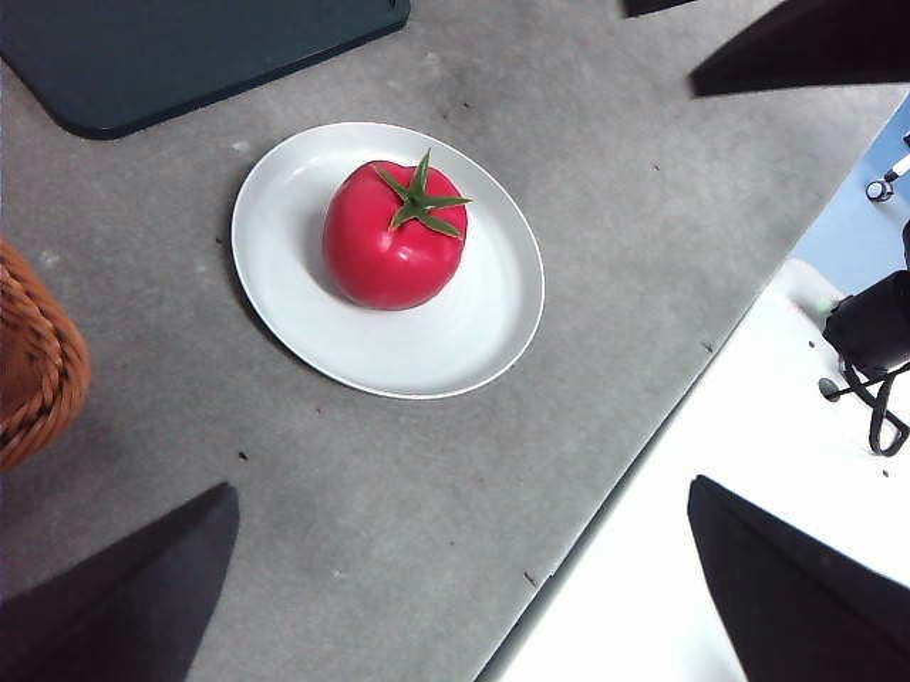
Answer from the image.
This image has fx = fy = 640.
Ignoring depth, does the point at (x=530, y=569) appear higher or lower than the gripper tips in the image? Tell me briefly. The point at (x=530, y=569) is lower in the image.
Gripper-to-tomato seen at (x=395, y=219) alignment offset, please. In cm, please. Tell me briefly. It needs 3.6cm to the left and 1.5cm up.
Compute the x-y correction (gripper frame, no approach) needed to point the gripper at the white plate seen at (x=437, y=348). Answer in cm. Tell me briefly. Shift 1.8cm to the left and 6.4cm down.
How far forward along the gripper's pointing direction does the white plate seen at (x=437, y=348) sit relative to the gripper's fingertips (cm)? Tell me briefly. About 24.4cm, forward only.
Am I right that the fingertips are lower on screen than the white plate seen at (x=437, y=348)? Yes.
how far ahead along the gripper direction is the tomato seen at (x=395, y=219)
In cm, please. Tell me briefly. 22.1cm more.
